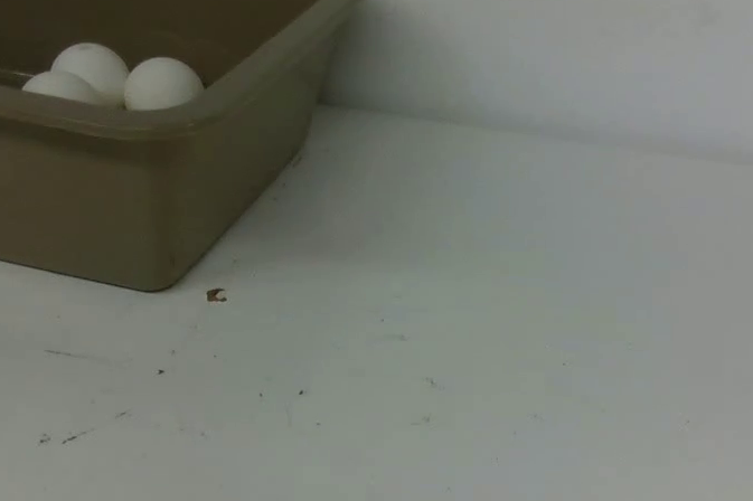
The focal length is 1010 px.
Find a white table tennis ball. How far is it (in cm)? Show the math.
Location: (88, 59)
Edge pixels: (65, 49), (124, 88)
Apparent span = √((124 − 65)² + (88 − 49)²) = 71 px
Actual span ≈ 3.5 cm
Depth = focal length × actual span / apparent span = 1010 × 3.5 / 71 = 49.8 cm
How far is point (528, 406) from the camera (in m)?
0.39
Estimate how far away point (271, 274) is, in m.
0.44
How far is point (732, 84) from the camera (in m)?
0.56
